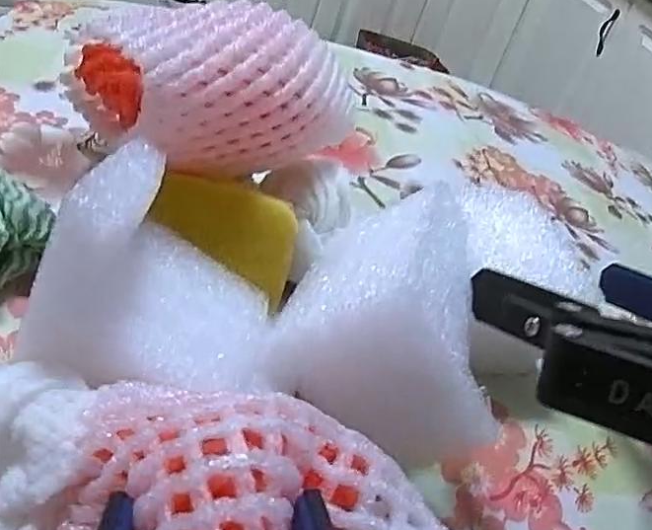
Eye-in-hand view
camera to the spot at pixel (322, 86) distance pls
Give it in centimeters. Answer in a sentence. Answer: Measured from the camera, the spot at pixel (322, 86) is 22.6 cm away.
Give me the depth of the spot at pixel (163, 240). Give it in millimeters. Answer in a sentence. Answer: From the lens, the spot at pixel (163, 240) is about 182 mm away.
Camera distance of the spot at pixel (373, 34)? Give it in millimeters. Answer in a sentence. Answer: The spot at pixel (373, 34) sits 1663 mm from the camera.
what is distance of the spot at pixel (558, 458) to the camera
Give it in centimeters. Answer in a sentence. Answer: The depth of the spot at pixel (558, 458) is 23.4 cm.
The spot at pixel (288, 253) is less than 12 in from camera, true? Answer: yes
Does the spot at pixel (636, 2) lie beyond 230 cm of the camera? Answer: no
